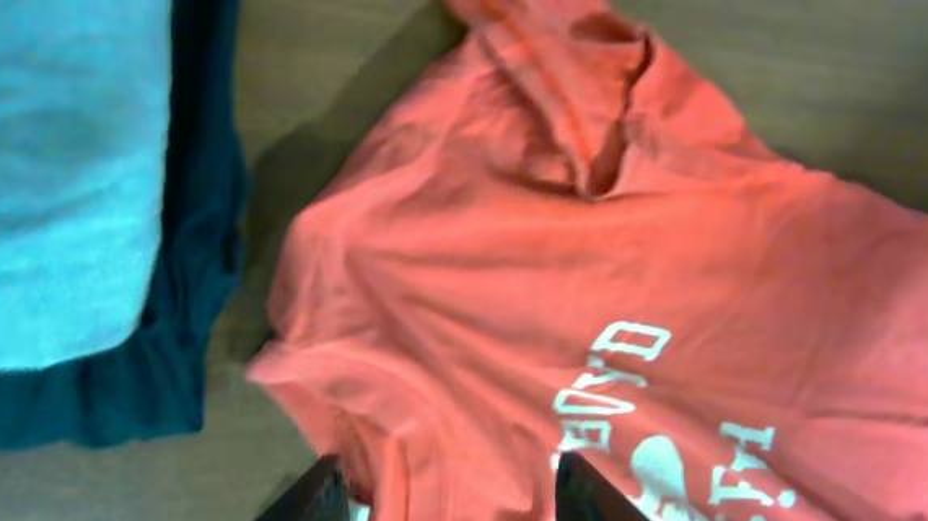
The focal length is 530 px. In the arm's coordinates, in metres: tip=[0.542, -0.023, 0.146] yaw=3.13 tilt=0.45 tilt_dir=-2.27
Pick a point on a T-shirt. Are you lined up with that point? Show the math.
T-shirt: at (582, 282)
Where the gripper would land: (356, 336)
Error right in the picture ≈ 0.113 m
Error up in the picture ≈ 0.020 m
Picture right, in the arm's axes = (cos(yaw), sin(yaw)) = (cos(3.13), sin(3.13)) = (-1.000, 0.012)
Picture up, in the arm's axes = (-sin(yaw), cos(yaw)) = (-0.012, -1.000)
Move = error right × picture right + error up × picture up = 0.113 × (-1.000, 0.012) + 0.020 × (-0.012, -1.000) = (-0.113, -0.019) m
New position = tip + move = (0.542, -0.023) + (-0.113, -0.019) = (0.429, -0.042) m
Length of the move = √((-0.113)² + (-0.019)²) = 0.115 m
Lined up (within 0.02 m)? 0.115 ≥ 0.02, so no
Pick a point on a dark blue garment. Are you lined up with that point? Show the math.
Dark blue garment: at (113, 398)
Where the gripper would land: (356, 336)
Error right in the picture ≈ -0.090 m
Error up in the picture ≈ -0.017 m
Picture right, in the arm's axes = (cos(yaw), sin(yaw)) = (cos(3.13), sin(3.13)) = (-1.000, 0.012)
Picture up, in the arm's axes = (-sin(yaw), cos(yaw)) = (-0.012, -1.000)
Move = error right × picture right + error up × picture up = -0.090 × (-1.000, 0.012) + (-0.017) × (-0.012, -1.000) = (0.090, 0.016) m
New position = tip + move = (0.542, -0.023) + (0.090, 0.016) = (0.632, -0.007) m
Length of the move = √(0.090² + 0.016²) = 0.091 m
Lined up (within 0.02 m)? 0.091 ≥ 0.02, so no
